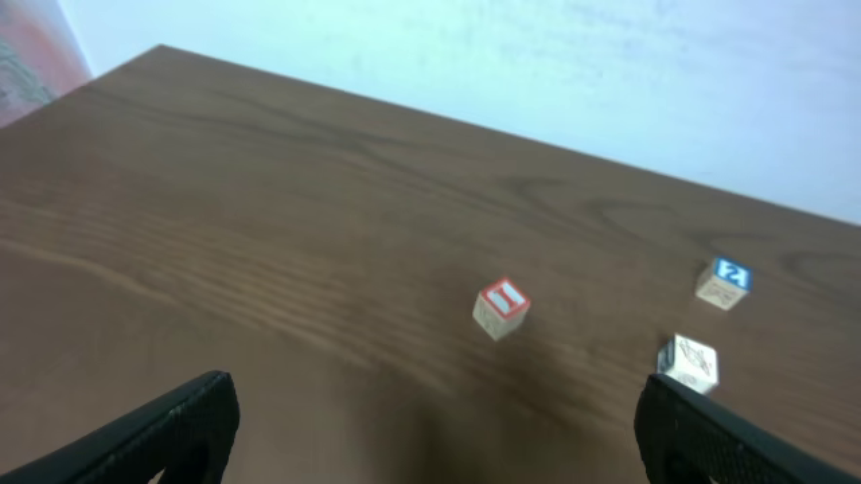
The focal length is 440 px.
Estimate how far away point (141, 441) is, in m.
0.067
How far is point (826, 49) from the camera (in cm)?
43.2
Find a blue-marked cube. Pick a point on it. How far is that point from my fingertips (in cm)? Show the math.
Where the fingertips would meet: at (428, 397), depth ≈ 9.5 cm
Blue-marked cube: at (724, 280), depth ≈ 37.3 cm
Forward = object depth - fingertip depth = 37.3 - 9.5 = 27.8 cm
Right of the fingertips ≈ 25.2 cm
Down from the fingertips ≈ -0.1 cm
Distance = √(forward² + right² + down²) = √(27.8² + 25.2² + (-0.1)²) = 37.5 cm
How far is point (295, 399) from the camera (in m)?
0.292
